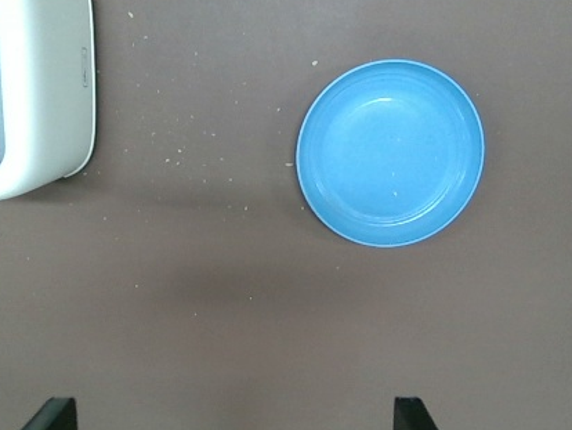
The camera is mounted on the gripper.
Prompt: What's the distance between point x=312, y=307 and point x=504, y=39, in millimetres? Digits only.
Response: 359

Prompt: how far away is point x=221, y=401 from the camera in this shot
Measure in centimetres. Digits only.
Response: 65.8

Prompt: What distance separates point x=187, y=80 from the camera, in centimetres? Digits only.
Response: 56.0

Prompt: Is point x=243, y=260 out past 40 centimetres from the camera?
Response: yes

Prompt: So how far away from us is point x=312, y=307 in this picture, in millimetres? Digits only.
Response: 630

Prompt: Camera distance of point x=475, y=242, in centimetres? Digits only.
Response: 61.6

